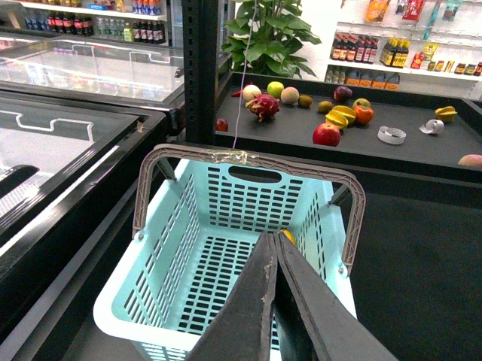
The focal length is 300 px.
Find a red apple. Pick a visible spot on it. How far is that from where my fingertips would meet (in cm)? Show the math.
Where the fingertips would meet: at (267, 247), depth ≈ 10.2 cm
Red apple: at (327, 134), depth ≈ 105.9 cm
Forward = object depth − fingertip depth = 105.9 − 10.2 = 95.7 cm
Right of the fingertips ≈ 29.6 cm
Down from the fingertips ≈ -19.6 cm
Total distance = √(forward² + right² + down²) = √(95.7² + 29.6² + (-19.6)²) = 102.1 cm
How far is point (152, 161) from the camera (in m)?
0.393
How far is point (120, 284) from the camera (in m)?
0.356
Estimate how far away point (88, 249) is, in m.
0.550
